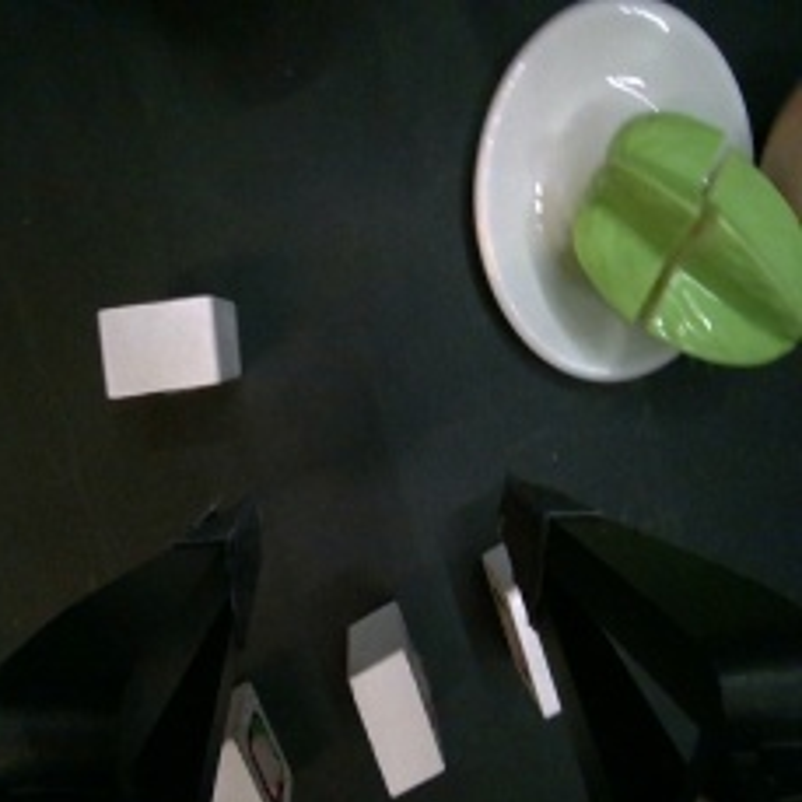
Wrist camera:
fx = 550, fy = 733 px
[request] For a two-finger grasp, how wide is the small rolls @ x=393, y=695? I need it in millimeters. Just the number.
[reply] 23
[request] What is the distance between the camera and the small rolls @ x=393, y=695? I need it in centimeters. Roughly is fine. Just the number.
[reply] 18
